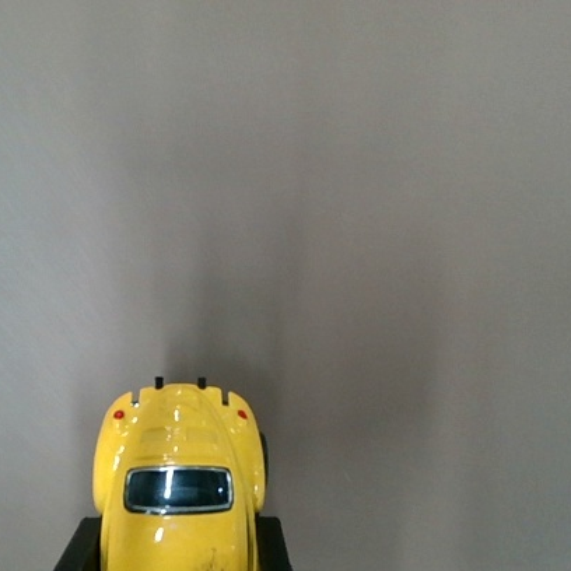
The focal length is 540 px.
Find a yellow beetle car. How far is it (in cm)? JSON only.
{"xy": [178, 461], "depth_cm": 13.4}
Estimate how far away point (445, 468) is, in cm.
24.0
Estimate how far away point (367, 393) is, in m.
0.233
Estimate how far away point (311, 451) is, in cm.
23.2
